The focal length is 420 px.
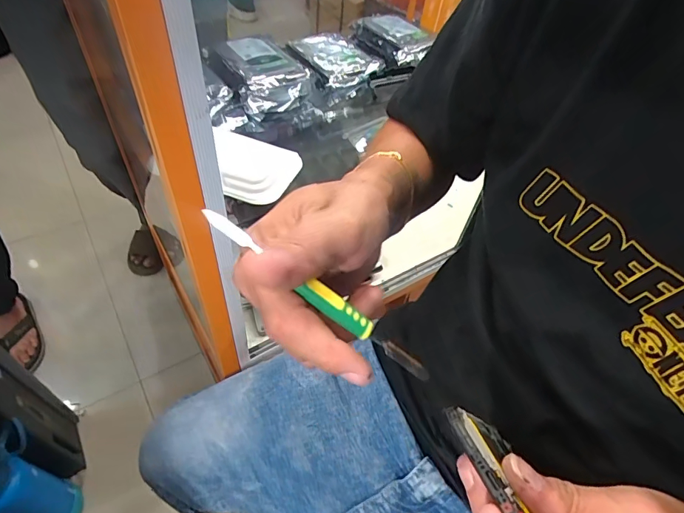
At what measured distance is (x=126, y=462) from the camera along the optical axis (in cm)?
87.6

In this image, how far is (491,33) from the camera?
0.25 metres

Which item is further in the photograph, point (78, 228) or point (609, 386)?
point (78, 228)

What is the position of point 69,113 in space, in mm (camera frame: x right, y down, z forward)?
(-455, -238, 693)

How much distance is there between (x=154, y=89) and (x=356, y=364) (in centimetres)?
38.1

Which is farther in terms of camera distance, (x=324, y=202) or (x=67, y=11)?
(x=67, y=11)

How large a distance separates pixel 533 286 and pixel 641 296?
0.216 ft

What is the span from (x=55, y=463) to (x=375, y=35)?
3.264 ft

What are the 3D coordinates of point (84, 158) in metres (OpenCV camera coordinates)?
(-0.487, -0.186, 0.788)

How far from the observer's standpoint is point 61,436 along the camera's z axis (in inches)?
30.92

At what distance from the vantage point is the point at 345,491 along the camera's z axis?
39.6 centimetres

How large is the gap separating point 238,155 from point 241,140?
29 mm

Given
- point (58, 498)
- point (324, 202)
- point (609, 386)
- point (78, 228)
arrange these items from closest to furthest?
point (324, 202) → point (609, 386) → point (58, 498) → point (78, 228)

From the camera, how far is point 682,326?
21.0cm

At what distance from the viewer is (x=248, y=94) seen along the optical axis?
627 mm

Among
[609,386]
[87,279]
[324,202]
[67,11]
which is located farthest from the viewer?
[87,279]

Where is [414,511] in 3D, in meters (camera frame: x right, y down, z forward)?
(0.063, 0.222, 0.363)

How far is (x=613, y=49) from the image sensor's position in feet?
0.66

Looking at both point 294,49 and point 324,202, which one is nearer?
point 324,202

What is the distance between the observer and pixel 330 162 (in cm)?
108.8

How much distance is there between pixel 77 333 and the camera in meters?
1.12

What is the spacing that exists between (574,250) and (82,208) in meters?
1.40

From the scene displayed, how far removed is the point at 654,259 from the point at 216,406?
1.512ft
